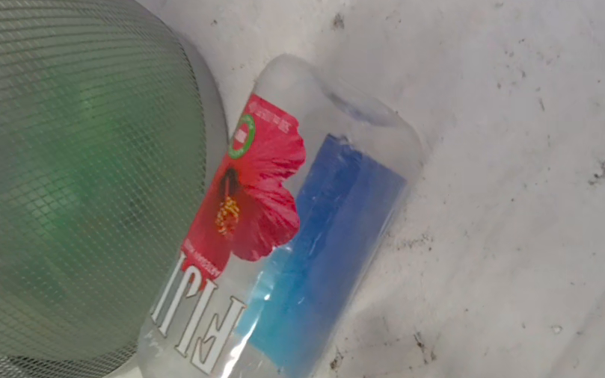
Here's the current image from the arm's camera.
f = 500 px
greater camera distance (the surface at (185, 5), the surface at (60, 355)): the surface at (185, 5)
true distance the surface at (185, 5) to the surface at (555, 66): 221 mm
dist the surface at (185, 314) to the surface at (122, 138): 82 mm
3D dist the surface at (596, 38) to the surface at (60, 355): 266 mm
